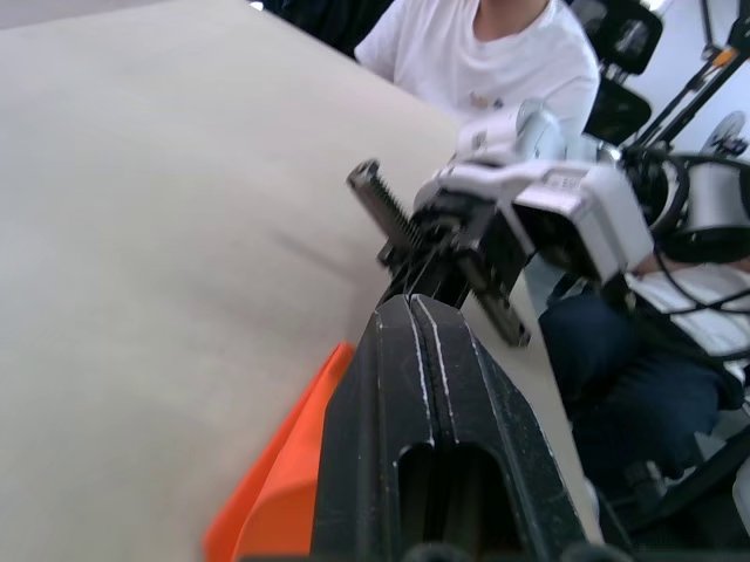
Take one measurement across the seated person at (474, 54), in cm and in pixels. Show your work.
True size ~ 46.0 cm
Opposite edges: (362, 41), (599, 70)
Apparent size = sqrt((599 - 362)**2 + (70 - 41)**2) = 239 px
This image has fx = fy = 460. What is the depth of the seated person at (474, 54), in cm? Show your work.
Depth = focal length * true size / apparent size = 460 * 46.0 / 239 = 88.5 cm
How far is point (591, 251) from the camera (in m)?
0.181
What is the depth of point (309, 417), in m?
0.162
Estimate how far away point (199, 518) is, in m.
0.126
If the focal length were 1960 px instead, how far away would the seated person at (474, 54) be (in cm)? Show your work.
Depth = focal length * true size / apparent size = 1960 * 46.0 / 239 = 377.2 cm
